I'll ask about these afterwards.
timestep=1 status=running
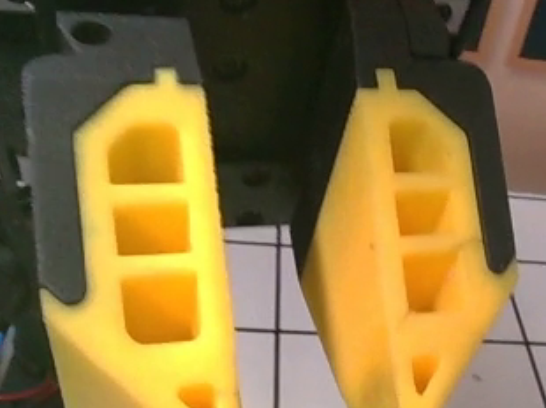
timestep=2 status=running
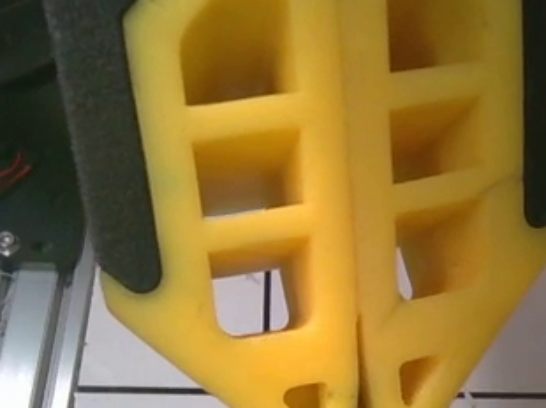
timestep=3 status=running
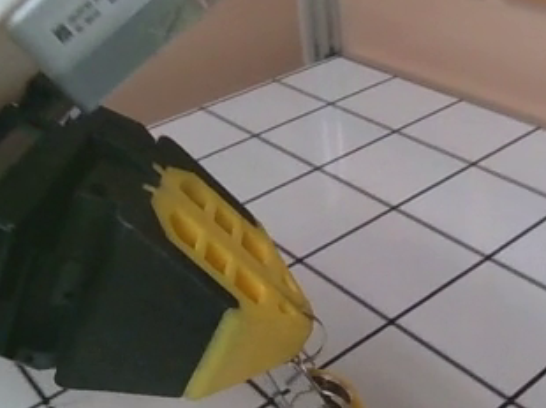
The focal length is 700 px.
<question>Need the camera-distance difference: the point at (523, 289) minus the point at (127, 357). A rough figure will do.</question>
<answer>11 inches</answer>
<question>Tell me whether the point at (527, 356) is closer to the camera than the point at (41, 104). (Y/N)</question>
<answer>N</answer>
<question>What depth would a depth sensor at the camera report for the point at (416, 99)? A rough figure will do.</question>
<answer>30 inches</answer>
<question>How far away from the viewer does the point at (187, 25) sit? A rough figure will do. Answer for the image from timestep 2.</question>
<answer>3 inches</answer>
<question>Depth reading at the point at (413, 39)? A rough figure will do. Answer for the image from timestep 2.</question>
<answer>3 inches</answer>
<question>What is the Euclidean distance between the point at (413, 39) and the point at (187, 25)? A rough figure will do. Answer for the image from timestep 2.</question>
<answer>1 inch</answer>
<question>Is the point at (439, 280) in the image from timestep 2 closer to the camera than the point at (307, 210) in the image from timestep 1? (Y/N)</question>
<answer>Y</answer>
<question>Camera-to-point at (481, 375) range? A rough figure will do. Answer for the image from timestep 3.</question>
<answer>16 inches</answer>
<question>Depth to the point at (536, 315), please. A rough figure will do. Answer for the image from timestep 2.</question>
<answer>16 inches</answer>
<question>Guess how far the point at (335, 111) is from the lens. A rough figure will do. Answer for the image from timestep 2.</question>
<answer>3 inches</answer>
